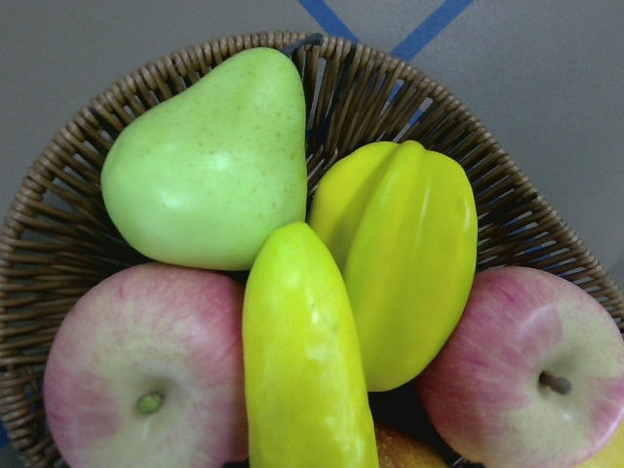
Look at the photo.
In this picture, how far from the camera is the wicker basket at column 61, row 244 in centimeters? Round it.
19 cm.
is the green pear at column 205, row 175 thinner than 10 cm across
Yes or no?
Yes.
